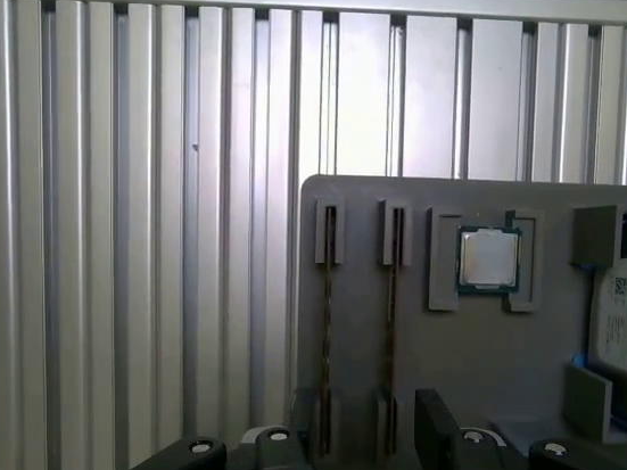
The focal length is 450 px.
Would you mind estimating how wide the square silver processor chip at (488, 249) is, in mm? about 33 mm
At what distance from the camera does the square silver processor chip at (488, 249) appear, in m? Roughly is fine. about 0.25 m
